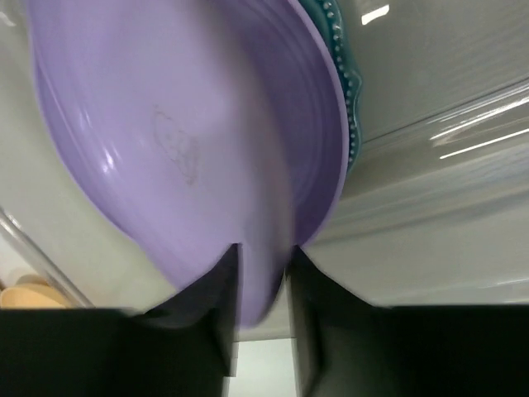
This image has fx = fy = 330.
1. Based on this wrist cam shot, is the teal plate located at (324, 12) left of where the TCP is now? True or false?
false
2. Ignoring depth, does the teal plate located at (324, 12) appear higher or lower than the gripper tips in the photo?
higher
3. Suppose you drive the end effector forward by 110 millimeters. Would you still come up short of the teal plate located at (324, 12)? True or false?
false
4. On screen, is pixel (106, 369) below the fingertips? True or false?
true
